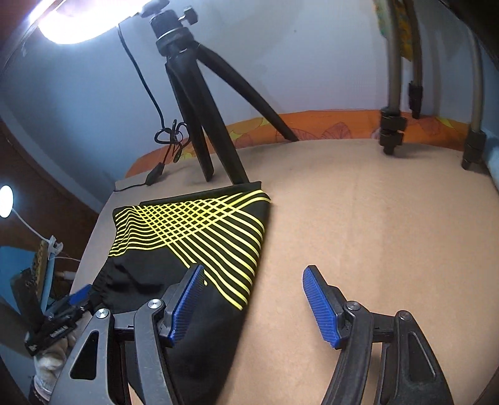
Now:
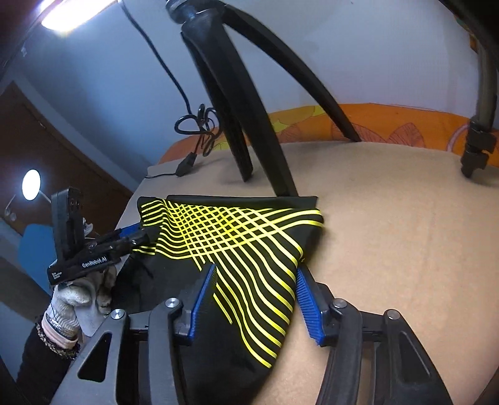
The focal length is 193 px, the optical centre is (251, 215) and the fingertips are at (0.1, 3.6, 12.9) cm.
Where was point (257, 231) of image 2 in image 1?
[219, 213]
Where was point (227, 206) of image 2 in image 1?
[192, 200]
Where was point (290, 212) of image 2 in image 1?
[244, 194]
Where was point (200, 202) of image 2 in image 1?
[169, 201]
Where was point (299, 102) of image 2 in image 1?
[250, 116]
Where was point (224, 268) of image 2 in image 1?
[197, 243]
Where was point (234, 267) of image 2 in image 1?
[205, 244]
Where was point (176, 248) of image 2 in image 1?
[149, 241]
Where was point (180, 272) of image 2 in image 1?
[155, 259]
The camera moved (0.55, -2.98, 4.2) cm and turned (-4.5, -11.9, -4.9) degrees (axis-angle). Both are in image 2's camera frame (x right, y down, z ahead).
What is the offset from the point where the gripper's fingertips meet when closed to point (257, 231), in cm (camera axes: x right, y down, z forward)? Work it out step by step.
In image 1: (219, 213)
Lens distortion: small
Without the rotation = (219, 213) rotated by (4.5, 11.9, 4.9) degrees = (260, 197)
Disparity in y = 197 - 231 = -34 px
Pixels from centre = 197 - 215 = -18 px
Depth = (focal length · move down - pixels from centre · move ahead) / disparity = (193 · (-2.98) - (-18) · 4.2) / (-34) = (-575.14 - (-75.6)) / (-34) = -499.54 / (-34) = 14.7 cm
Right of the camera = (x - centre x) · depth / focal length = (257 - 251) · 14.7 / 193 = 0.5 cm
Down from the camera = (y - centre y) · depth / focal length = (231 - 215) · 14.7 / 193 = 1.2 cm
From the fingertips = (right, down, depth) - fingertips = (0.5, 1.2, 14.7) - (0.1, 3.6, 12.9) = (0.4, -2.4, 1.8) cm
Between the fingers? no
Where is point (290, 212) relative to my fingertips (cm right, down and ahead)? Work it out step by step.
In image 1: (244, 194)
Lens distortion: small
Without the rotation = (244, 194) rotated by (4.5, 11.9, 4.9) degrees = (287, 179)
Disparity in y = 179 - 212 = -33 px
Pixels from centre = 179 - 215 = -36 px
Depth = (focal length · move down - pixels from centre · move ahead) / disparity = (193 · (-2.98) - (-36) · 4.2) / (-33) = (-575.14 - (-151.2)) / (-33) = -423.94 / (-33) = 12.8 cm
Right of the camera = (x - centre x) · depth / focal length = (290 - 251) · 12.8 / 193 = 2.6 cm
Down from the camera = (y - centre y) · depth / focal length = (212 - 215) · 12.8 / 193 = -0.2 cm
From the fingertips = (right, down, depth) - fingertips = (2.6, -0.2, 12.8) - (0.1, 3.6, 12.9) = (2.5, -3.8, -0.1) cm
Between the fingers? no
